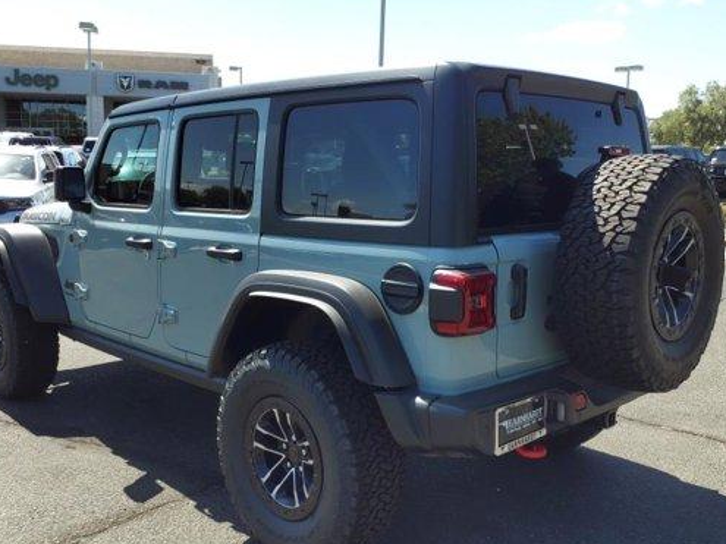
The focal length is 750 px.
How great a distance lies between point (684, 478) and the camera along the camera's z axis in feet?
12.7

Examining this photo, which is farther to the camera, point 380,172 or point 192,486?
point 192,486

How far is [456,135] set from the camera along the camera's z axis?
8.56 feet

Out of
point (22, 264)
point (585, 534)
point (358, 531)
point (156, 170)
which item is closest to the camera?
point (358, 531)

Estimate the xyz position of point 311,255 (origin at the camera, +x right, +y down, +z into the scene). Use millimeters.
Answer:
(-204, -64, 2989)

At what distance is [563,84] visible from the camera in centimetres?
319

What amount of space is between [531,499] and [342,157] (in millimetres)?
1916

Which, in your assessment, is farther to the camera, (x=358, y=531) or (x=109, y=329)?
(x=109, y=329)

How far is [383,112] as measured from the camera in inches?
112

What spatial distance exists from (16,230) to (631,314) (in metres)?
3.78

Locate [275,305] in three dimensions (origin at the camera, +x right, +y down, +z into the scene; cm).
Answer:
(-38, 14, 323)

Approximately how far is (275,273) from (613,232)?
4.22 ft

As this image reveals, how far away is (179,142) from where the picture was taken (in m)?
3.77

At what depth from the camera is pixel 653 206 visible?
2669mm

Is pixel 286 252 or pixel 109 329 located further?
pixel 109 329

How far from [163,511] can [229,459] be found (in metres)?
0.54

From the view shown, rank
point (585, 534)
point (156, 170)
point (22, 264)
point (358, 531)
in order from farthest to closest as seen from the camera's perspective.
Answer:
point (22, 264) > point (156, 170) > point (585, 534) > point (358, 531)

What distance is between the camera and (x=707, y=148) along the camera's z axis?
5813 centimetres

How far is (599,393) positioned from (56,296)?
3269mm

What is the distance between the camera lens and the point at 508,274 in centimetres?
273

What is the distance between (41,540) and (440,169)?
2283mm

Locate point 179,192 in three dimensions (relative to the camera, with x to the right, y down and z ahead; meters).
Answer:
(-0.91, -0.39, 3.73)

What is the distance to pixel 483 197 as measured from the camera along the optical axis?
2728 millimetres
